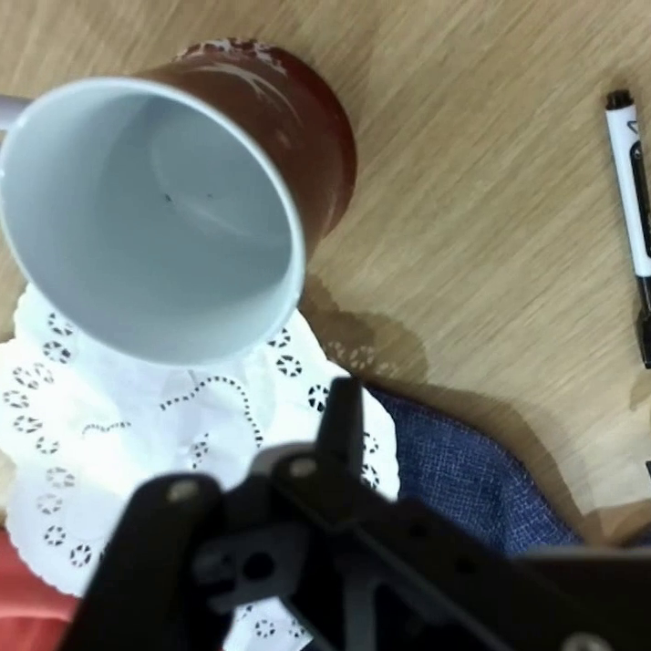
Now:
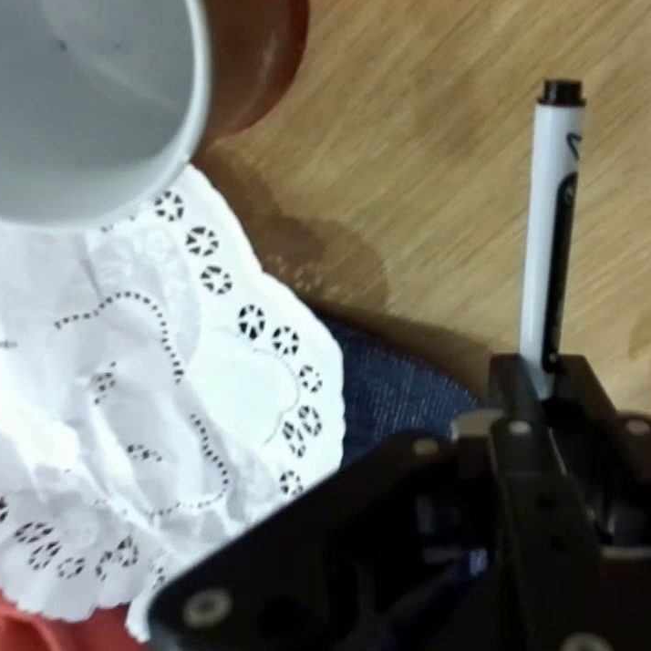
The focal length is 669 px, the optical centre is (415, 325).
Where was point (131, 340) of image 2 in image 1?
[220, 414]
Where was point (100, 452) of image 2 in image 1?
hidden
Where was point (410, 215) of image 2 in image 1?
[443, 306]
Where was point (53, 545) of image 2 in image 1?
hidden
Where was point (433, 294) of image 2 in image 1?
[464, 367]
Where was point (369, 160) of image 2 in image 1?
[408, 266]
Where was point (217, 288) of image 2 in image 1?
[290, 372]
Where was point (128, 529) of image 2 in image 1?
hidden
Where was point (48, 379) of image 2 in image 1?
[156, 450]
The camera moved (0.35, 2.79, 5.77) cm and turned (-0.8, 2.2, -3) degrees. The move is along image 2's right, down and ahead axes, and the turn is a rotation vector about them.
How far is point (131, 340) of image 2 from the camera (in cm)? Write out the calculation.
Same point in image 1: (220, 414)
Lens distortion: small
With the camera's turn undone = (220, 414) rotated by (0.8, -2.2, 3) degrees = (188, 394)
Disparity in x = 188 - 131 = 57 px
Pixels from centre = 188 - 415 = -227 px
Depth = (focal length * move right - pixels from centre * move ahead) / disparity = (669 * 0.35 - (-227) * 5.77) / 57 = (234.15 - (-1309.79)) / 57 = 1543.94 / 57 = 27.1 cm
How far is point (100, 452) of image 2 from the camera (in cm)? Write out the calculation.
Same point in image 1: hidden, so can't triangulate
Depth ≈ 28.1 cm
